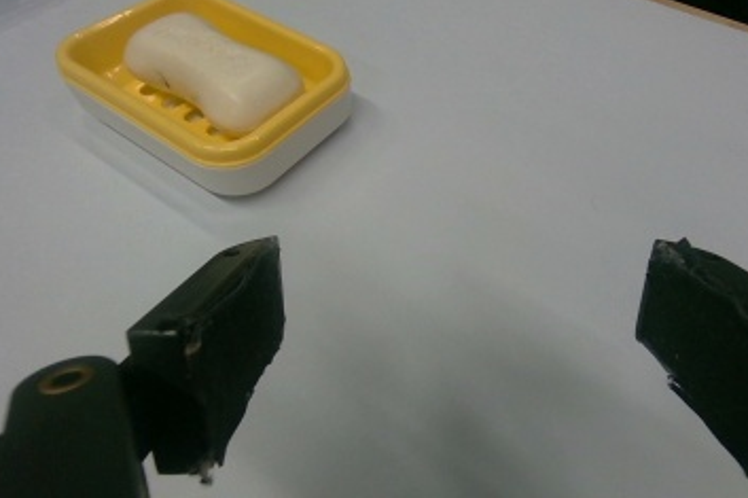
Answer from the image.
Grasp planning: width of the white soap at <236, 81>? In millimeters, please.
~38 mm

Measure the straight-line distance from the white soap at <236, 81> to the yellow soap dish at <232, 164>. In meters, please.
~0.044 m

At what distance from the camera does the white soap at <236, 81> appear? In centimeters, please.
~21.1 cm

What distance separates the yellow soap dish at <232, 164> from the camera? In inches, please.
~7.7 in

